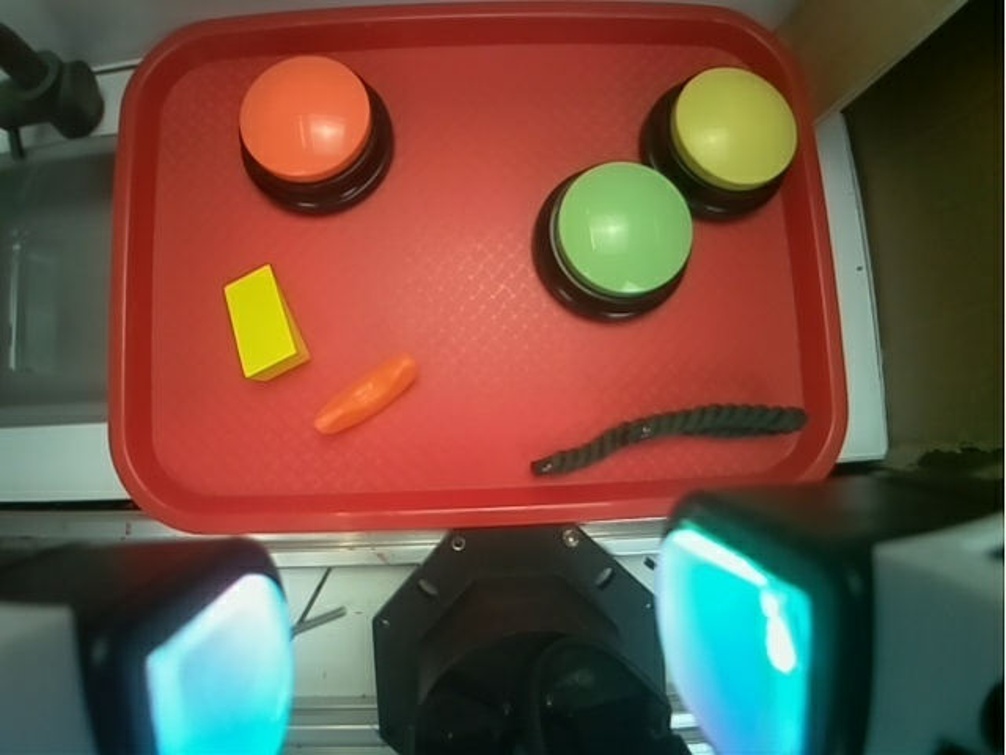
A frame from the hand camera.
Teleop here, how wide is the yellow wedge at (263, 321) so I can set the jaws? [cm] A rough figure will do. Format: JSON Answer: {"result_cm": 4}
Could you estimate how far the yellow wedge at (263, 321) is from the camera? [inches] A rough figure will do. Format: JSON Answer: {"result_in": 11}
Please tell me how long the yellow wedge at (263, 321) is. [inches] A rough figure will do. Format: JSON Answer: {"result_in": 2}
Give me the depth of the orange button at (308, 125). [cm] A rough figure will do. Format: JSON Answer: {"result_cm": 27}
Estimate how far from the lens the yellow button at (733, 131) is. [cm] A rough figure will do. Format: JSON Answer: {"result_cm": 27}
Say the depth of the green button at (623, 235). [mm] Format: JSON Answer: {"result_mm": 265}
